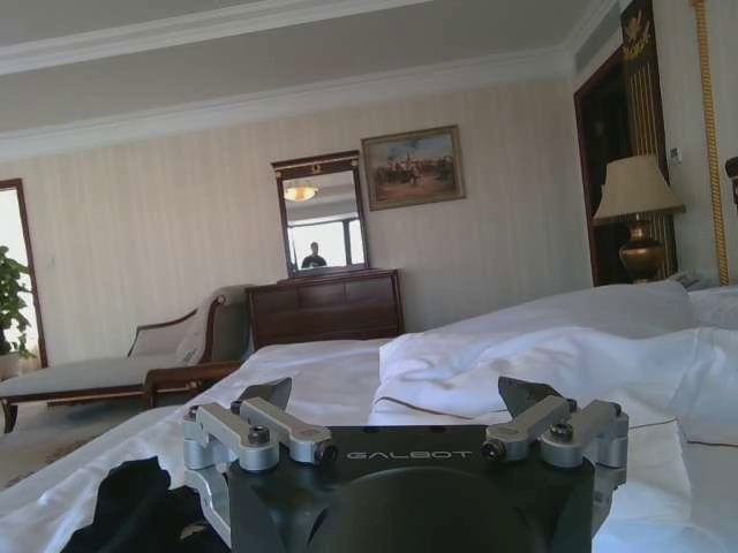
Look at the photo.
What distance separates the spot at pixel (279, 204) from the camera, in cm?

Maybe 378.6 centimeters.

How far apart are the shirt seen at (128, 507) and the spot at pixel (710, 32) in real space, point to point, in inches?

Straight line: 107.6 inches.

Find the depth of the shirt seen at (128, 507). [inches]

Looks like 20.8 inches.

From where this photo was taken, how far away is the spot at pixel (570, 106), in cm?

The depth is 360.9 centimeters.

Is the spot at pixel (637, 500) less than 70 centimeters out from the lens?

Yes.

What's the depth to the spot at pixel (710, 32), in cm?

Approximately 202.9 centimeters.

